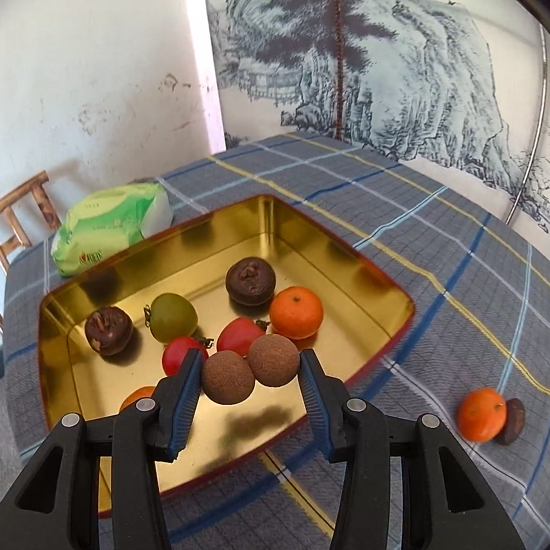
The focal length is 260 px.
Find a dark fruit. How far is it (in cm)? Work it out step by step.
Position in the image: (251, 279)
Opposite edges: (225, 281), (275, 281)
Size in pixels = 275 − 225 = 50 px
True size ≈ 3.9 cm
Depth = focal length × true size / size in pixels = 260 × 3.9 / 50 = 20.3 cm
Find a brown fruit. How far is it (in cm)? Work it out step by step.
Position in the image: (273, 354)
Opposite edges: (247, 360), (299, 360)
Size in pixels = 299 − 247 = 52 px
True size ≈ 2.3 cm
Depth = focal length × true size / size in pixels = 260 × 2.3 / 52 = 11.5 cm
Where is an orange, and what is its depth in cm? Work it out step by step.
Position in the image: (296, 310)
Opposite edges: (272, 302), (321, 323)
Size in pixels = √((321 − 272)² + (323 − 302)²) = 53 px
True size ≈ 3.7 cm
Depth = focal length × true size / size in pixels = 260 × 3.7 / 53 = 18.2 cm
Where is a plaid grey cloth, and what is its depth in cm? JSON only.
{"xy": [433, 229], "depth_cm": 27.2}
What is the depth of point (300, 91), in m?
0.565
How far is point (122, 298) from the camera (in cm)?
22.4
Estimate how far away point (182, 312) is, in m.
0.177
